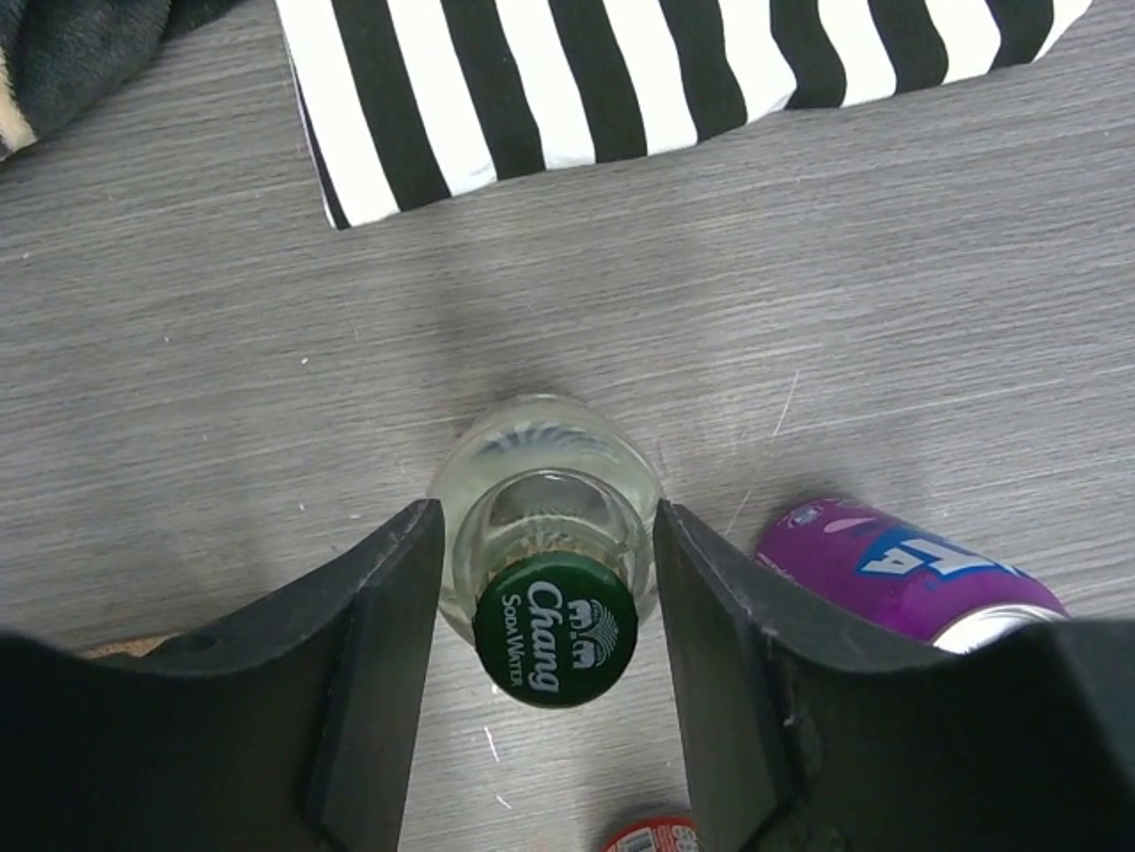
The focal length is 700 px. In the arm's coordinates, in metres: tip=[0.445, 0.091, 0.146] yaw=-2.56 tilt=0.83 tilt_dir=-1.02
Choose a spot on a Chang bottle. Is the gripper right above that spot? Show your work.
Chang bottle: at (550, 496)
Where the gripper would land: (547, 517)
Error right in the image ≈ 0.001 m
Error up in the image ≈ 0.007 m
Image right, in the arm's axes = (cos(yaw), sin(yaw)) = (cos(-2.56), sin(-2.56)) = (-0.836, -0.549)
Image up, in the arm's axes = (-sin(yaw), cos(yaw)) = (0.549, -0.836)
Move = error right × image right + error up × image up = 0.001 × (-0.836, -0.549) + 0.007 × (0.549, -0.836) = (0.003, -0.006) m
Goal = tip + move = (0.445, 0.091) + (0.003, -0.006) = (0.448, 0.085) m
Length of the move = √(0.003² + (-0.006)²) = 0.007 m
Lined up (within 0.02 m)? 0.007 < 0.02, so yes
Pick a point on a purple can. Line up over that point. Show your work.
Purple can: at (884, 568)
Where the gripper would land: (547, 517)
Error right in the image ≈ 0.098 m
Error up in the image ≈ -0.022 m
Image right, in the arm's axes = (cos(yaw), sin(yaw)) = (cos(-2.56), sin(-2.56)) = (-0.836, -0.549)
Image up, in the arm's axes = (-sin(yaw), cos(yaw)) = (0.549, -0.836)
Move = error right × image right + error up × image up = 0.098 × (-0.836, -0.549) + (-0.022) × (0.549, -0.836) = (-0.094, -0.035) m
Goal = tip + move = (0.445, 0.091) + (-0.094, -0.035) = (0.351, 0.056) m
Length of the move = √((-0.094)² + (-0.035)²) = 0.100 m
Already lined up (within 0.02 m)? 0.100 ≥ 0.02, so no
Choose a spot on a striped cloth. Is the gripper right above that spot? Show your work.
Striped cloth: at (431, 98)
Where the gripper would land: (547, 517)
Error right in the image ≈ -0.039 m
Error up in the image ≈ 0.132 m
Image right, in the arm's axes = (cos(yaw), sin(yaw)) = (cos(-2.56), sin(-2.56)) = (-0.836, -0.549)
Image up, in the arm's axes = (-sin(yaw), cos(yaw)) = (0.549, -0.836)
Move = error right × image right + error up × image up = -0.039 × (-0.836, -0.549) + 0.132 × (0.549, -0.836) = (0.105, -0.089) m
Goal = tip + move = (0.445, 0.091) + (0.105, -0.089) = (0.550, 0.002) m
Length of the move = √(0.105² + (-0.089)²) = 0.138 m
Lined up (within 0.02 m)? 0.138 ≥ 0.02, so no
